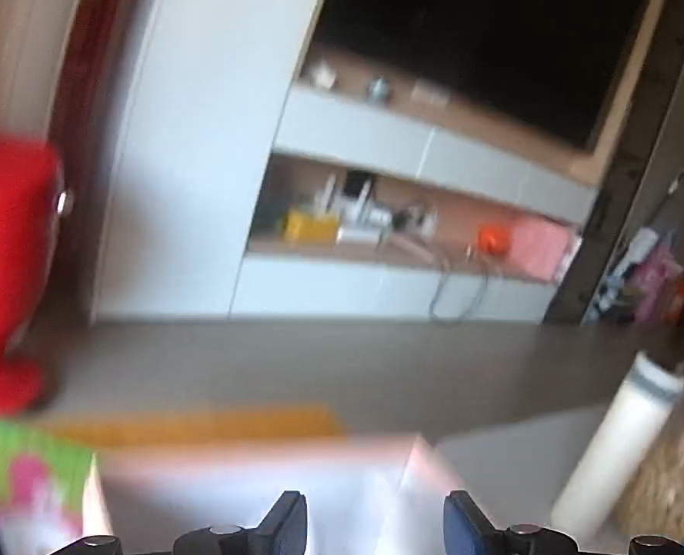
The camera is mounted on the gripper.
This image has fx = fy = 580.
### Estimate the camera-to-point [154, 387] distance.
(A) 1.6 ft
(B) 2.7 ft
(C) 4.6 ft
C

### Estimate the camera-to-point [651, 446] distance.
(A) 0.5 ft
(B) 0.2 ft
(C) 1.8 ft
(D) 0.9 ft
C

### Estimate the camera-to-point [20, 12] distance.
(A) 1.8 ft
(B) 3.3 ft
B

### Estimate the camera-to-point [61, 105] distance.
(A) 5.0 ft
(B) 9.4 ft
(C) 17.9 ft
A

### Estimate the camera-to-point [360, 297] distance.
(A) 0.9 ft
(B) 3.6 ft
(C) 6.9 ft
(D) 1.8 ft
C

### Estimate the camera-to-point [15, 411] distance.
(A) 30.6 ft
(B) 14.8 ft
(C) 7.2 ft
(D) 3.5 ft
D

